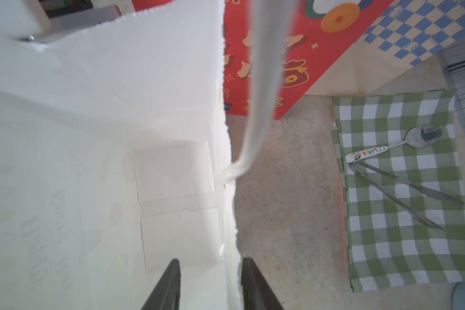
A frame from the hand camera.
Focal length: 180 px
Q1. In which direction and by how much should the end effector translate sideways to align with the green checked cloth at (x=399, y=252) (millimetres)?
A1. 324 mm right

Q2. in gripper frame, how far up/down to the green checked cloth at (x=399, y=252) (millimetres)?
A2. 184 mm down

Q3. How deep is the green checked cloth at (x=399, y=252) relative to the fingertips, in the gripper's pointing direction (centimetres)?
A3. 15.1 cm

